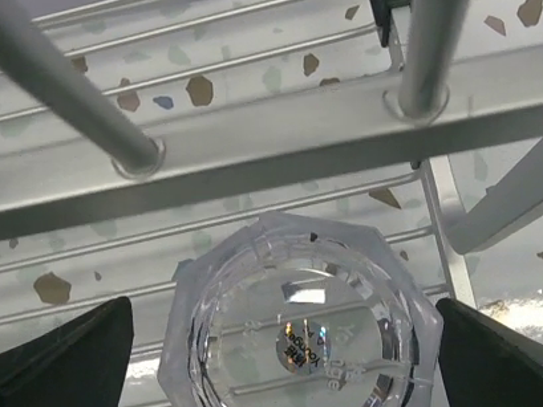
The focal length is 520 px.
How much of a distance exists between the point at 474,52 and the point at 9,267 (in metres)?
0.266

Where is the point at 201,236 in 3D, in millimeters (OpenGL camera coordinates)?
(-35, -17, -265)

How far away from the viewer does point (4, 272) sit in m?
0.275

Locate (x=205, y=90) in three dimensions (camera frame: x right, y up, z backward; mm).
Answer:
(-35, 60, -286)

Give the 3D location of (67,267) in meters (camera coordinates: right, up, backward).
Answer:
(-0.106, -0.033, -0.271)

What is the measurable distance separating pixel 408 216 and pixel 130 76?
16.8 centimetres

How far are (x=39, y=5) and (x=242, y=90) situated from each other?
0.125 m

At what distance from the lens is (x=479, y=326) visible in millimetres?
113

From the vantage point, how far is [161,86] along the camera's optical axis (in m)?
0.290

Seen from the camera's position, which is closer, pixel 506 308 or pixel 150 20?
pixel 506 308

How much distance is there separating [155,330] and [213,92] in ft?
0.421

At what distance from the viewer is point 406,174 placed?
10.15 inches

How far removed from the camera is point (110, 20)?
1.001ft

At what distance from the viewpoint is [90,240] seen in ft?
0.895

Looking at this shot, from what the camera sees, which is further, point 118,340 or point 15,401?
point 118,340

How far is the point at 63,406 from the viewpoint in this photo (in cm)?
10.3

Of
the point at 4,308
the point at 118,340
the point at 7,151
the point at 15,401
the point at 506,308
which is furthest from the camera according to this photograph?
the point at 7,151

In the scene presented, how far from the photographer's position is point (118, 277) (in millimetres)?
265

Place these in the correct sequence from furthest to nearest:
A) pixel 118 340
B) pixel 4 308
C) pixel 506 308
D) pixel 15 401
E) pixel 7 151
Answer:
pixel 7 151 > pixel 4 308 > pixel 506 308 > pixel 118 340 > pixel 15 401

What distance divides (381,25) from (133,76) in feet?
0.485

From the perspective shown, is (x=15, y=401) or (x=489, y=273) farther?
(x=489, y=273)

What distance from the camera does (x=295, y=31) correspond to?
0.288m

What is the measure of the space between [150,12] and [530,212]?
25.1cm
